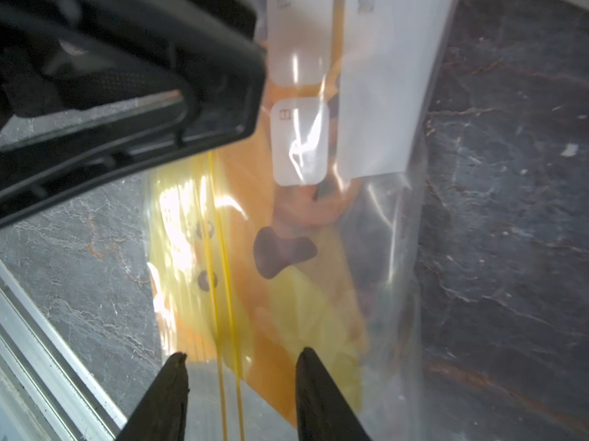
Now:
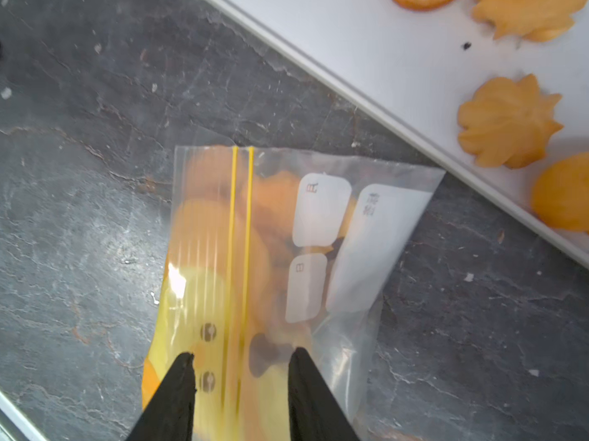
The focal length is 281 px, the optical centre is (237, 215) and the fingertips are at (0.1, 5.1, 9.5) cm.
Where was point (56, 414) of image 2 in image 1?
[79, 328]
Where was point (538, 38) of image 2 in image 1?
out of view
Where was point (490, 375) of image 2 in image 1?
out of view
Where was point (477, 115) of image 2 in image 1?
out of view
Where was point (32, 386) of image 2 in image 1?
[58, 300]
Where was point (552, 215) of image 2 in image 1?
out of view
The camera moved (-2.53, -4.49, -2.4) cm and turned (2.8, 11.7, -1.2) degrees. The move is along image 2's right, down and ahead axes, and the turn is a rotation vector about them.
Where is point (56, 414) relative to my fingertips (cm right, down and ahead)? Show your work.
Match in image 1: (79, 328)
Lens distortion: small
With the camera's turn undone = (79, 328) rotated by (-2.8, -11.7, 1.2) degrees = (-16, 359)
Shift in x = -16 - 56 = -72 px
Pixels from centre = -16 - 237 = -253 px
Depth = (focal length × move right - pixels from centre × move ahead) / shift = (281 × (-2.53) - (-253) × (-2.4)) / (-72) = (-710.93 - 607.2) / (-72) = -1318.13 / (-72) = 18.3 cm
Right of the camera ≈ -11.8 cm
Down from the camera ≈ 12.1 cm
Offset = (right, down, depth) - fingertips = (-11.8, 12.1, 18.3) - (0.1, 5.1, 9.5) = (-11.9, 7.0, 8.8) cm
Is that point where the fingertips would close? no
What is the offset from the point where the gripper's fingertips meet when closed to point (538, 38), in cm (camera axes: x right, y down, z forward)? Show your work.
Match in image 1: out of view, so can't triangulate
Depth by eye ≈ 13.4 cm
Right of the camera ≈ 14.4 cm
Down from the camera ≈ -7.9 cm
Offset = (right, down, depth) - fingertips = (14.4, -7.9, 13.4) - (0.1, 5.1, 9.5) = (14.3, -13.0, 3.9) cm
Is that point where the fingertips would close? no
